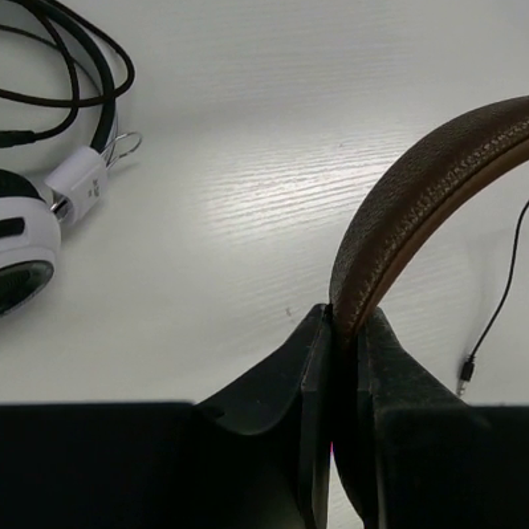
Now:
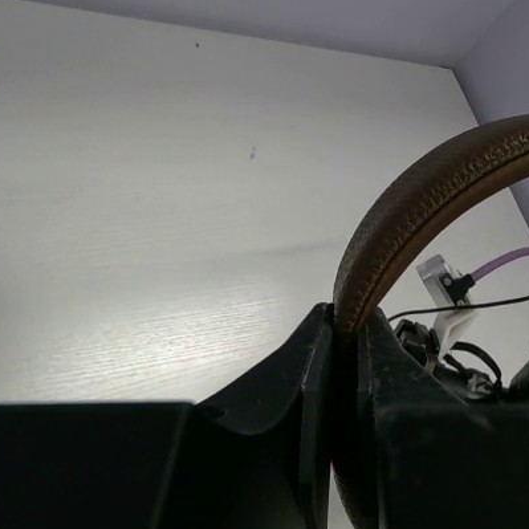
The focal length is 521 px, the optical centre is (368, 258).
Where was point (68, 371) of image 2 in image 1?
[234, 171]
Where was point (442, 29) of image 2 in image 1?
out of view
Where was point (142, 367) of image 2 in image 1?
[311, 172]
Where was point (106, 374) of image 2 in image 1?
[274, 177]
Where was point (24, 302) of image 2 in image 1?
[183, 93]
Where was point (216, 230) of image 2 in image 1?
[388, 12]
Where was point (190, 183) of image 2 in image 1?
out of view
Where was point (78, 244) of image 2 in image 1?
[234, 27]
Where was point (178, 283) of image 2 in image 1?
[346, 76]
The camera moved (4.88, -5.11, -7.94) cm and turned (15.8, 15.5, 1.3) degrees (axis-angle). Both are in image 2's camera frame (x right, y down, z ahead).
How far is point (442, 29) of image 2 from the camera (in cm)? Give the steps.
Same point in image 1: out of view, so can't triangulate
Depth ≈ 85.1 cm
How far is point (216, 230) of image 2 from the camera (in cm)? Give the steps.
Same point in image 1: (388, 12)
Lens distortion: small
Without the rotation = (388, 12) rotated by (-15.8, -15.5, -1.3) degrees = (245, 169)
Parallax in y = 169 - 230 = -61 px
Pixels from centre = 169 - 258 = -89 px
Depth = (focal length * move down - pixels from centre * move ahead) / parallax = (521 * (-5.11) - (-89) * (-7.94)) / (-61) = (-2662.31 - 706.66) / (-61) = -3368.97 / (-61) = 55.2 cm
